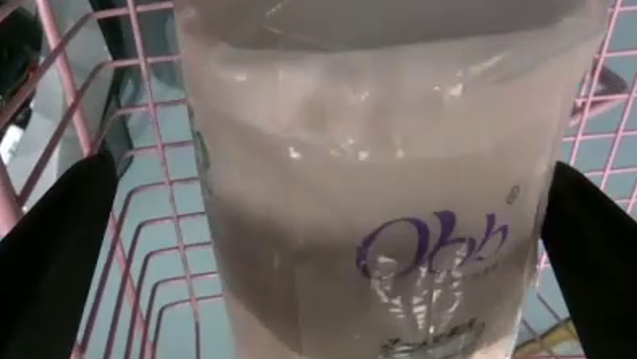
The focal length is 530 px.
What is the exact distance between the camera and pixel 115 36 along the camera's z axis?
60.4cm

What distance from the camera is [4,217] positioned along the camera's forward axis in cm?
12.9

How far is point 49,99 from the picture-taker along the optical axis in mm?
595

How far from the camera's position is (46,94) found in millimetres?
593
